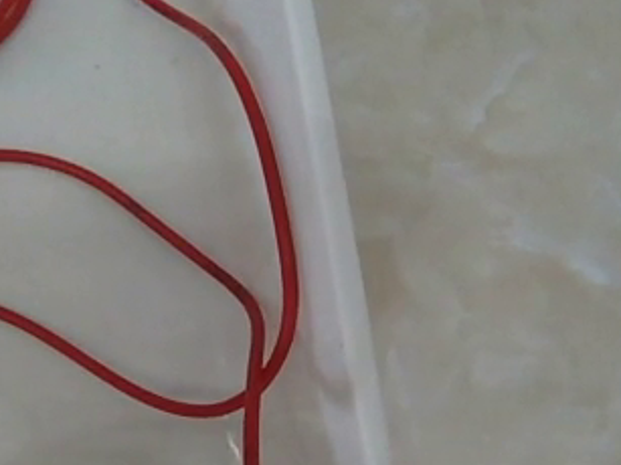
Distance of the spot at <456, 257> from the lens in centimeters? about 22.9 centimetres
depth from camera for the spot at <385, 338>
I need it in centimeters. about 21.8 centimetres
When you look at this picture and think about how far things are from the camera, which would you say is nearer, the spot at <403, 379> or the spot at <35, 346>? the spot at <35, 346>
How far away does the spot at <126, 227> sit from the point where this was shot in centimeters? about 19.9 centimetres
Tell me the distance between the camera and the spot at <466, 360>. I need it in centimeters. about 22.4 centimetres
